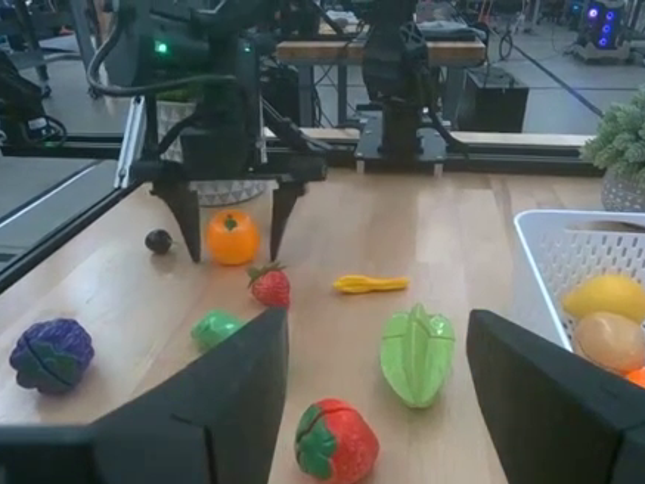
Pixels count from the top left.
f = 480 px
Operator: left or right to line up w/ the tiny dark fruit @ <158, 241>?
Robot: Left for the tiny dark fruit @ <158, 241>.
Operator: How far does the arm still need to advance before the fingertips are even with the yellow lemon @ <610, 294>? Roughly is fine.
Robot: 22 cm ahead.
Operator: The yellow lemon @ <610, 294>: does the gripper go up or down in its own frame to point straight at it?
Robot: In the end effector's frame, the vertical direction toward the yellow lemon @ <610, 294> is down.
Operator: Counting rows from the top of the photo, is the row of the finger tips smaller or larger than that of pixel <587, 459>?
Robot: The row number is smaller for the finger tips.
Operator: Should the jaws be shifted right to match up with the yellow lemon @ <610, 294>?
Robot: Yes
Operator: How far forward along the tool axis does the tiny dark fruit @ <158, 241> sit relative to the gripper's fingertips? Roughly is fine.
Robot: 37 cm more.
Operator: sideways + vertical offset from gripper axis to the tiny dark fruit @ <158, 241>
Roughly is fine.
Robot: Shift 19 cm to the left and 9 cm down.
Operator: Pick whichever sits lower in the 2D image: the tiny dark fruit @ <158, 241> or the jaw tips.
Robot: The jaw tips are lower in the 2D image.
